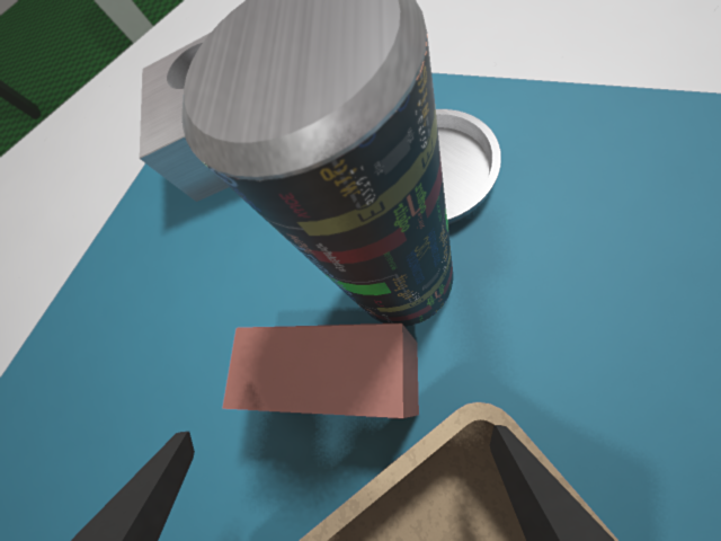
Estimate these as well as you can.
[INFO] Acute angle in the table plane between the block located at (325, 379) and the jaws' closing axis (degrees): 3°
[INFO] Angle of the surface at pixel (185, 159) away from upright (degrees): 0°
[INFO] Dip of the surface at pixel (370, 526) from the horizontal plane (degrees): 0°
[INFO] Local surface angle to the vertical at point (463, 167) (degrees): 90°
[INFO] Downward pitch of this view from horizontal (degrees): 63°
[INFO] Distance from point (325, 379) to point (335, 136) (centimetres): 10 cm
